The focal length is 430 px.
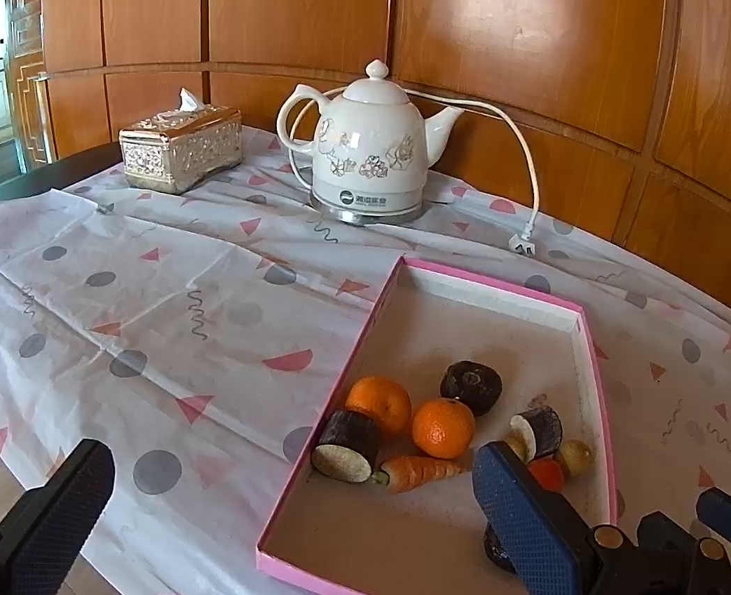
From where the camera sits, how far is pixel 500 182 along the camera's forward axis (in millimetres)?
587

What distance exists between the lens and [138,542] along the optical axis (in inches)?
7.56

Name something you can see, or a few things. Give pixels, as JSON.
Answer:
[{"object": "pink-rimmed tray", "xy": [330, 396]}]

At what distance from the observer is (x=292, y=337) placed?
1.109 ft

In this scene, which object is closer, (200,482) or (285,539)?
(285,539)

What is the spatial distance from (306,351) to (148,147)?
40.9cm

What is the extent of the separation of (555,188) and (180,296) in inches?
19.62

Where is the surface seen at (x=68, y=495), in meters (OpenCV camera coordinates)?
(-0.063, 0.043, 0.069)

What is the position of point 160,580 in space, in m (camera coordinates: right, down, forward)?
(-0.107, 0.158, 0.181)

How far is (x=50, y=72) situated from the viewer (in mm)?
930

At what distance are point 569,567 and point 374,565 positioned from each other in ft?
0.535

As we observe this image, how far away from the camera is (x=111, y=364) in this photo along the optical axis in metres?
0.281

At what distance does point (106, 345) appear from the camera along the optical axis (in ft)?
0.972

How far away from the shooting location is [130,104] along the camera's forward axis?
841 millimetres

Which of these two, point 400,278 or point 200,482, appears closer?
point 200,482

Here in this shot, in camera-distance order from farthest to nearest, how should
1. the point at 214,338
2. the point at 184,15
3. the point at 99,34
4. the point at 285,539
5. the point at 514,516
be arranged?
the point at 99,34 → the point at 184,15 → the point at 214,338 → the point at 285,539 → the point at 514,516

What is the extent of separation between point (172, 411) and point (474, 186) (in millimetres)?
513

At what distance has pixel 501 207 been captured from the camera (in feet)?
1.867
